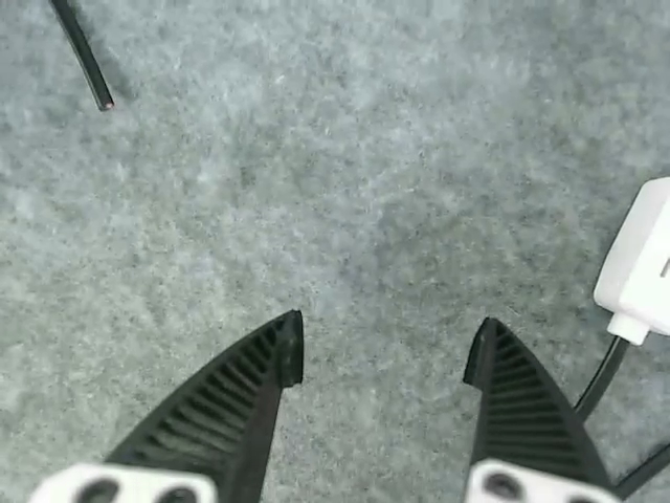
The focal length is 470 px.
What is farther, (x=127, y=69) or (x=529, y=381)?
(x=127, y=69)

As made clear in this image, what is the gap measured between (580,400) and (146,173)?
0.175m

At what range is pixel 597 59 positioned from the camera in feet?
0.551

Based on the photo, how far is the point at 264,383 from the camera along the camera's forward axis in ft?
0.337

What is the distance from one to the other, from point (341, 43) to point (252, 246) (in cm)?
7.8

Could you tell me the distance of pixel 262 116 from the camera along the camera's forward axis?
6.57 inches

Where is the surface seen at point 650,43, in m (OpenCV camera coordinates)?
(0.114, -0.072, 0.168)

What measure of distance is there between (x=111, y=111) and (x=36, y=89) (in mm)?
27

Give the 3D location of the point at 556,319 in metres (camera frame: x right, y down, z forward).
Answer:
(0.082, 0.026, 0.173)

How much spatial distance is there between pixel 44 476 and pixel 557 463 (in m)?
0.173

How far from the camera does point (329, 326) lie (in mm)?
171

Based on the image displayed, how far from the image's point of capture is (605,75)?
16.8 cm

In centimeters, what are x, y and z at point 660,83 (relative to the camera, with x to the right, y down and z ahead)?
(11.7, -5.8, 16.9)

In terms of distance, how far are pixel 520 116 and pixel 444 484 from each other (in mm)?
135

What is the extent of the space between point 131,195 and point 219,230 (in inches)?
1.29

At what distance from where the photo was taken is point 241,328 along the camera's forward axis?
0.170 m

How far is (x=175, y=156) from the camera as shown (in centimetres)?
16.7

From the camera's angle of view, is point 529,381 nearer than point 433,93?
Yes

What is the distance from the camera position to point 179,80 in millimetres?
166

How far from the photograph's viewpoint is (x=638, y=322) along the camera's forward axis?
0.519 ft
